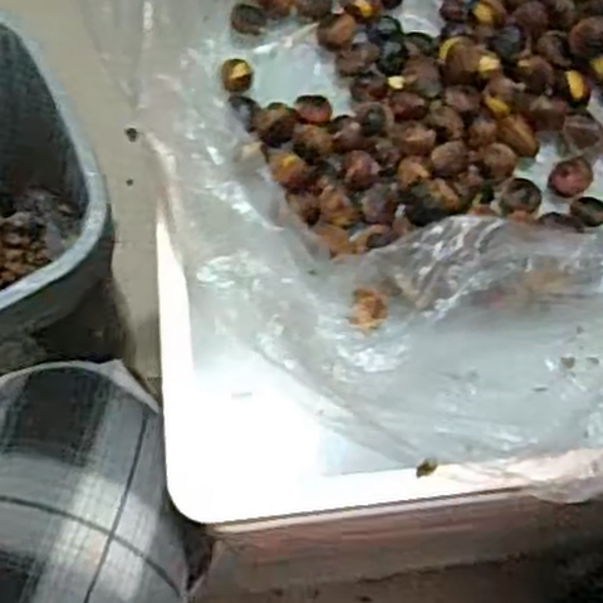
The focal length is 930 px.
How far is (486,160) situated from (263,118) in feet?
0.374

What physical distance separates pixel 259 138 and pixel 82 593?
0.218m

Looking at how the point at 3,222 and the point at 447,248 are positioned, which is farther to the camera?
the point at 3,222

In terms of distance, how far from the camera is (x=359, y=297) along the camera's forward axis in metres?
0.428

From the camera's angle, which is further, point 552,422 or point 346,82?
point 346,82

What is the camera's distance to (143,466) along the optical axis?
0.405m

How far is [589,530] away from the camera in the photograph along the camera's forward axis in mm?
690

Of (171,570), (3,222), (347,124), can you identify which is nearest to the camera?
(171,570)

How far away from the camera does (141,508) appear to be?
398 millimetres

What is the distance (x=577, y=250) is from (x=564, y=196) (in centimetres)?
4.9

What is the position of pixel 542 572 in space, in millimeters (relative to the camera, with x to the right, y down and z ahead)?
(179, 198, 714)

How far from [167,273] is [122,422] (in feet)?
0.242

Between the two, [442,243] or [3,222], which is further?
[3,222]

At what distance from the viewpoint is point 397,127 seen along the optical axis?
0.463 m

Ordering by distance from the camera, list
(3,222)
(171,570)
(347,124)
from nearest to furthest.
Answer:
(171,570)
(347,124)
(3,222)

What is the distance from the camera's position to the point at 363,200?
44.6 cm

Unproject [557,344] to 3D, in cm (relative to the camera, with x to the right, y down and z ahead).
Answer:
(11.8, 1.9, 43.2)

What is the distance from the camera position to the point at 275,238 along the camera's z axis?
428 millimetres

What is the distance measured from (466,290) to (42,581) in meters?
0.211

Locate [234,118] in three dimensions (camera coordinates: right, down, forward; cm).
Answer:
(-3.3, -9.2, 45.6)

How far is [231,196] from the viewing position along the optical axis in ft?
1.376

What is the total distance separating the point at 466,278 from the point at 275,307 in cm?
8.7

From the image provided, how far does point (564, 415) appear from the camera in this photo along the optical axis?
0.423 meters
